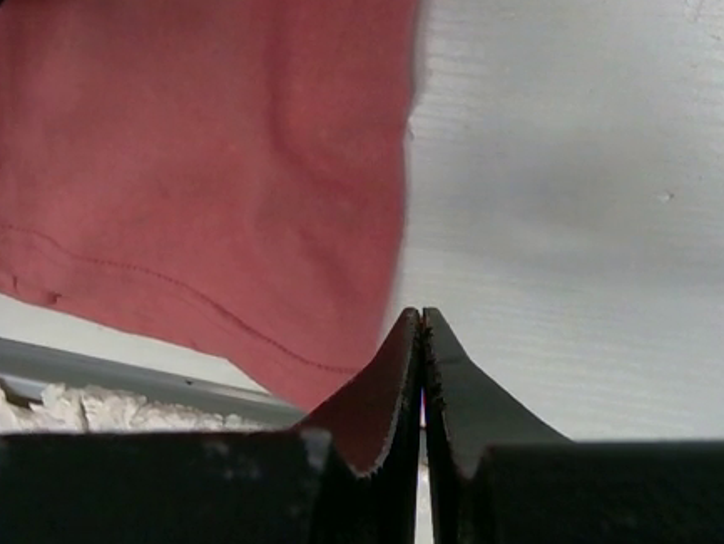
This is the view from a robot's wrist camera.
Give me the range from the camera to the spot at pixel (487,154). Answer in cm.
17.5
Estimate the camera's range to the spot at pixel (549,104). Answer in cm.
16.3
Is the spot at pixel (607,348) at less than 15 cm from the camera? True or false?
false
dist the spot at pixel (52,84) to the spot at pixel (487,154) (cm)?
13.4
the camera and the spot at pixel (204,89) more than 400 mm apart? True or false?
false
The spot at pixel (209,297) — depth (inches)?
9.0
